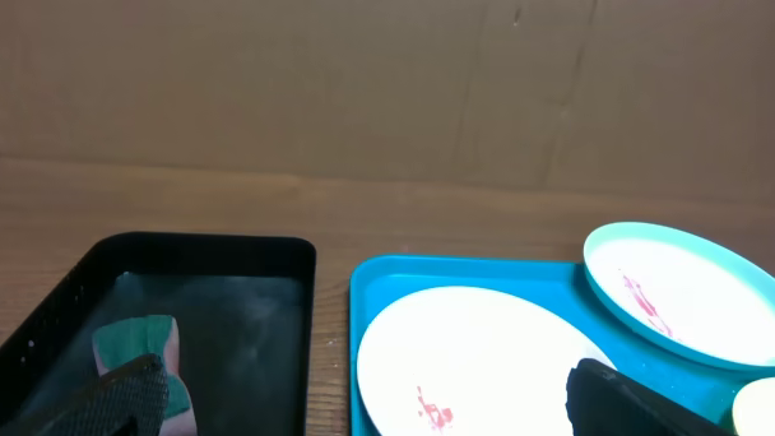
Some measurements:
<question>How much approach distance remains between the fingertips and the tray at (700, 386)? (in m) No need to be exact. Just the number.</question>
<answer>0.16</answer>
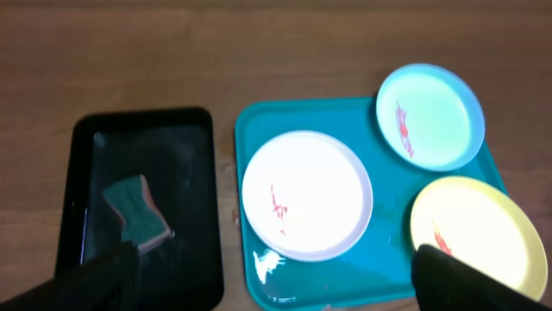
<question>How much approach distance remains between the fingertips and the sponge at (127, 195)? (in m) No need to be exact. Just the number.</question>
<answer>0.23</answer>
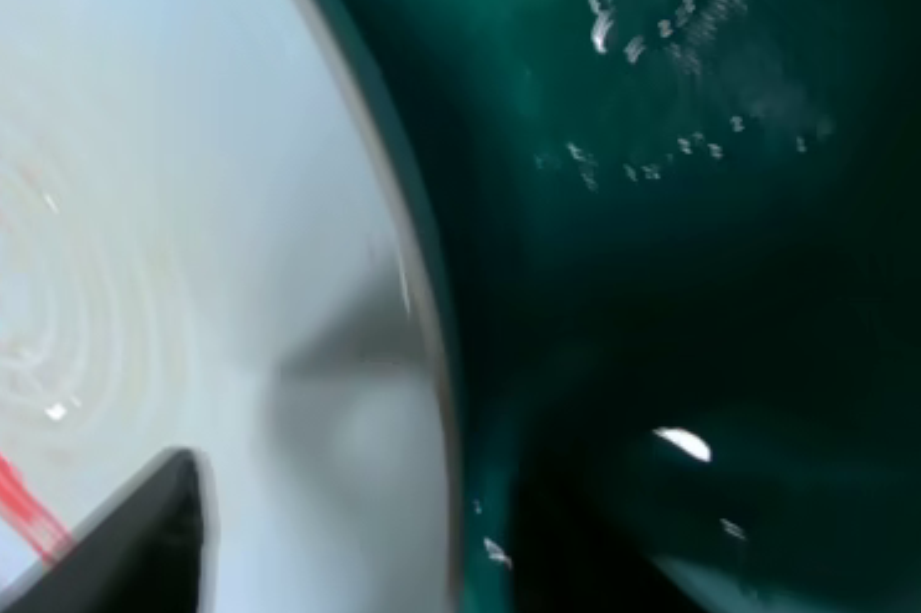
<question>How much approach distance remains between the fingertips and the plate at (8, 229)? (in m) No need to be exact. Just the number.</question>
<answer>0.04</answer>
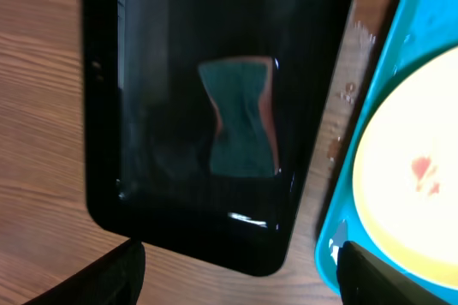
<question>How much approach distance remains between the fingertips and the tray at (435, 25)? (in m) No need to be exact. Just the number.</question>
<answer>0.14</answer>
